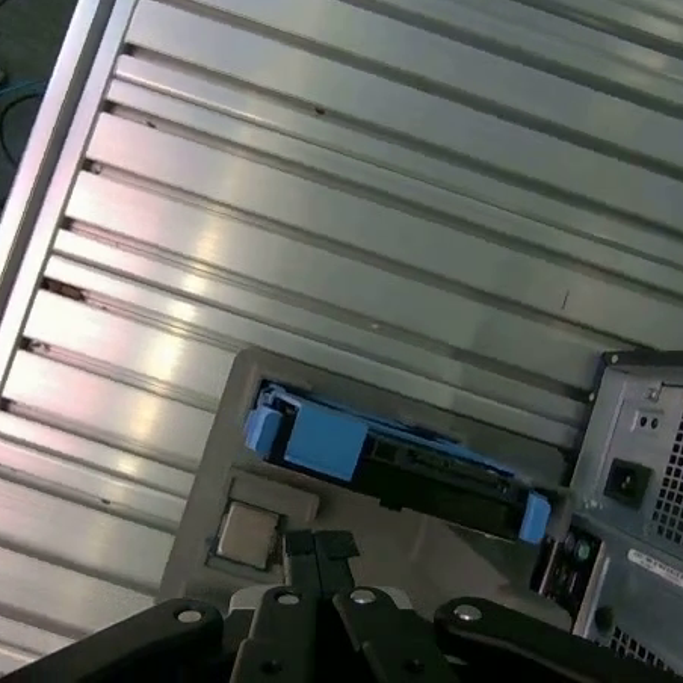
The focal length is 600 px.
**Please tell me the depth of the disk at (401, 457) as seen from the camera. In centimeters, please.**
About 22.3 centimeters.

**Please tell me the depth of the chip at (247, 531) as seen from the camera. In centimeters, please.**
About 35.7 centimeters.

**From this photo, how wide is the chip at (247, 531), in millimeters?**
About 32 millimeters.

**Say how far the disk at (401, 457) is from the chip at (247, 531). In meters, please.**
About 0.165 meters.

